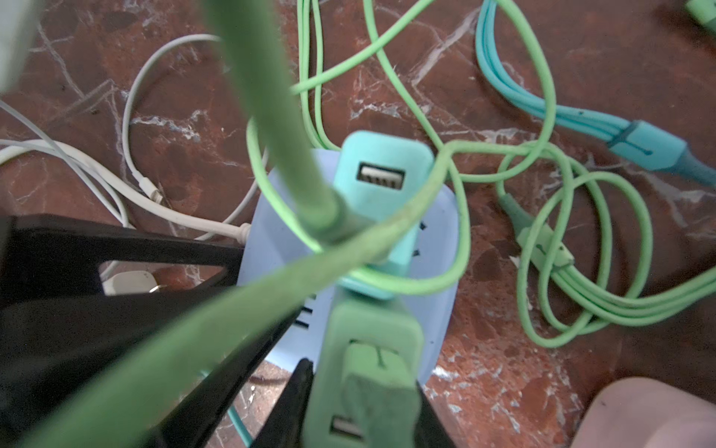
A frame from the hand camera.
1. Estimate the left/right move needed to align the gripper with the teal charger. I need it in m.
right by 0.010 metres
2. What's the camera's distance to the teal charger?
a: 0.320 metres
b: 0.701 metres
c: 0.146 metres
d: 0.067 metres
d
